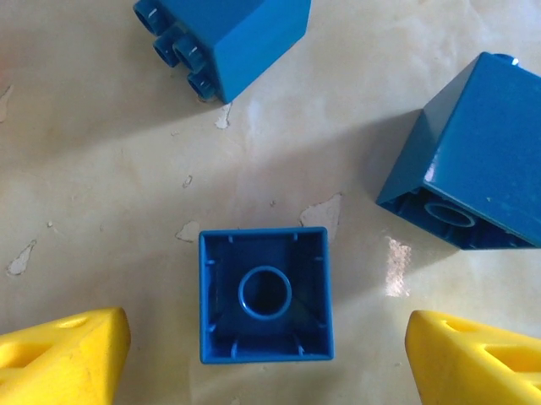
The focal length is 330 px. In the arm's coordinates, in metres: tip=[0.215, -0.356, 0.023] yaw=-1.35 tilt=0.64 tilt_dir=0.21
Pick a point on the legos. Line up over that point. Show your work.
Legos: at (265, 294)
Spot straight below the gripper: (267, 326)
Offset right in the image ≈ -0.001 m
Offset up in the image ≈ 0.009 m
Image right, in the arm's axes = (cos(yaw), sin(yaw)) = (cos(-1.35), sin(-1.35)) = (0.219, -0.976)
Image up, in the arm's axes = (-sin(yaw), cos(yaw)) = (0.976, 0.219)
Move = offset right · image right + offset up · image up = -0.001 · (0.219, -0.976) + 0.009 · (0.976, 0.219) = (0.009, 0.003) m
Target = tip + move = (0.215, -0.356) + (0.009, 0.003) = (0.224, -0.353) m
Length of the move = √(0.009² + 0.003²) = 0.009 m
Lined up to begin with (within 0.02 m)? 0.009 < 0.02, so yes
